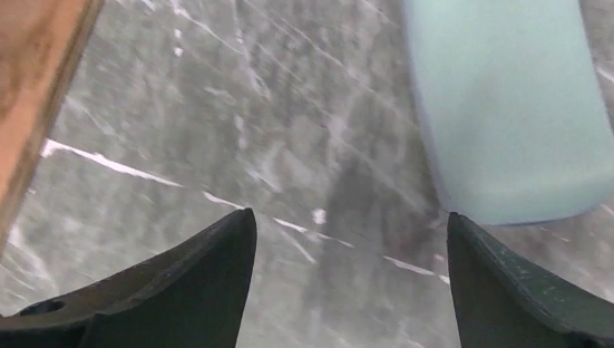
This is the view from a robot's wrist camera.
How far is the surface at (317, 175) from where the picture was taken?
243 millimeters.
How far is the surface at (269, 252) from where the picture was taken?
244 millimeters.
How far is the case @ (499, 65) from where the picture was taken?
176 millimeters.
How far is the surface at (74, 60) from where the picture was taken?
286 millimeters.
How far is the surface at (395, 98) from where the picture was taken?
239 millimeters.
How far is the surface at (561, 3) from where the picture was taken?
176 millimeters.
